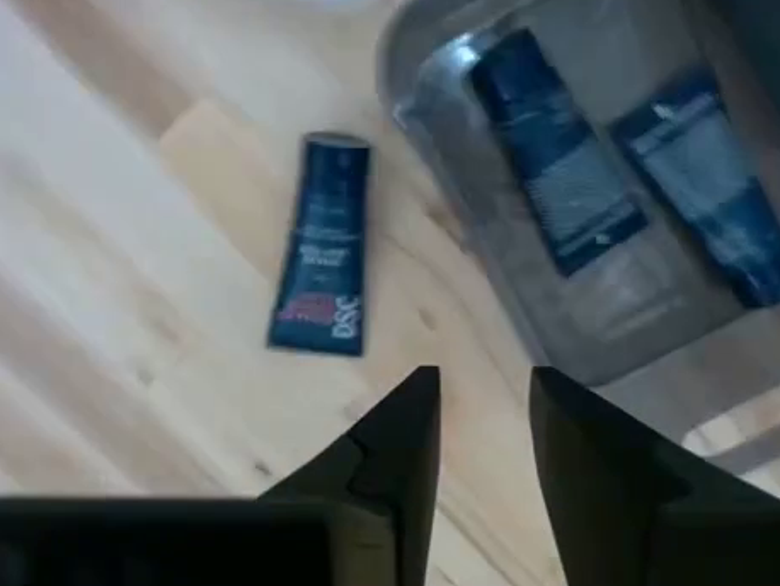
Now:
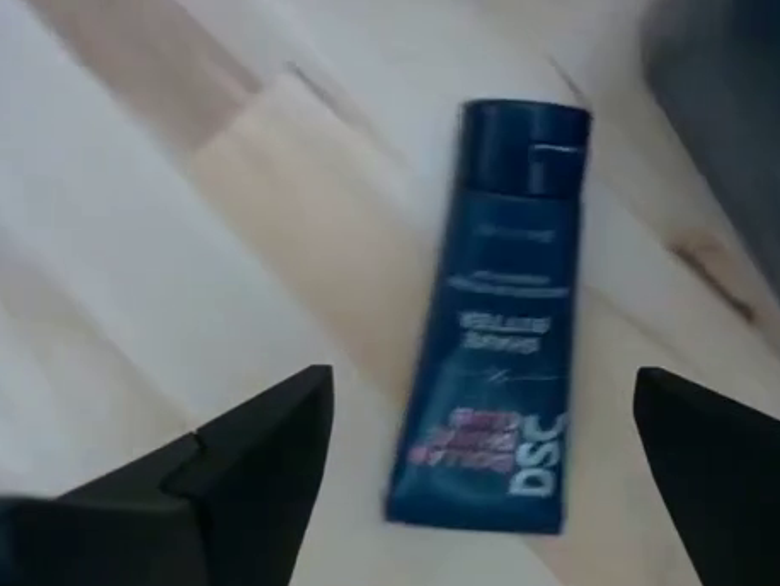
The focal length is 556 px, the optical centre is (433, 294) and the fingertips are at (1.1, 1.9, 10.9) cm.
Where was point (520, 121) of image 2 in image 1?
[333, 156]
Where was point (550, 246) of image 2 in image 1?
[347, 216]
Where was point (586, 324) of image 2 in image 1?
[373, 245]
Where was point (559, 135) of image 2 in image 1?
[352, 165]
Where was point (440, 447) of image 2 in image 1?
[296, 312]
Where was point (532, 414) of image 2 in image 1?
[340, 296]
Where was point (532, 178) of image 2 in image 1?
[337, 185]
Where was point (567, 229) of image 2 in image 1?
[354, 205]
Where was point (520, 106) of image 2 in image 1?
[333, 148]
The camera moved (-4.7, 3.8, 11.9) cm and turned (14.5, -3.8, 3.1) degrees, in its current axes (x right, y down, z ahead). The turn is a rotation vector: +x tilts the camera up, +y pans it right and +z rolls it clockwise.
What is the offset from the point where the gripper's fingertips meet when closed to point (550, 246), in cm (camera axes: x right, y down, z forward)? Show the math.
Same point in image 1: (347, 216)
Lens distortion: small
Corrected for the turn = (347, 216) rotated by (-14.5, 3.8, -3.1) degrees = (385, 361)
Shift in x = 385 - 550 = -165 px
Pixels from centre = 385 - 433 = -48 px
Depth = (focal length * move right - pixels from centre * move ahead) / shift = (556 * (-4.7) - (-48) * 11.9) / (-165) = (-2613.2 - (-571.2)) / (-165) = -2042 / (-165) = 12.4 cm
Right of the camera = (x - centre x) * depth / focal length = (550 - 433) * 12.4 / 556 = 2.6 cm
Down from the camera = (y - centre y) * depth / focal length = (246 - 294) * 12.4 / 556 = -1.1 cm
Offset = (right, down, depth) - fingertips = (2.6, -1.1, 12.4) - (1.1, 1.9, 10.9) = (1.5, -3.0, 1.5) cm
Between the fingers? no
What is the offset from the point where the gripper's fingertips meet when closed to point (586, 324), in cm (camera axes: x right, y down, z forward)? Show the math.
Same point in image 1: (373, 245)
Lens distortion: small
Corrected for the turn = (373, 245) rotated by (-14.5, 3.8, -3.1) degrees = (411, 389)
Shift in x = 411 - 586 = -175 px
Pixels from centre = 411 - 433 = -22 px
Depth = (focal length * move right - pixels from centre * move ahead) / shift = (556 * (-4.7) - (-22) * 11.9) / (-175) = (-2613.2 - (-261.8)) / (-175) = -2351.4 / (-175) = 13.4 cm
Right of the camera = (x - centre x) * depth / focal length = (586 - 433) * 13.4 / 556 = 3.7 cm
Down from the camera = (y - centre y) * depth / focal length = (324 - 294) * 13.4 / 556 = 0.7 cm
Offset = (right, down, depth) - fingertips = (3.7, 0.7, 13.4) - (1.1, 1.9, 10.9) = (2.6, -1.2, 2.5) cm
Between the fingers? no
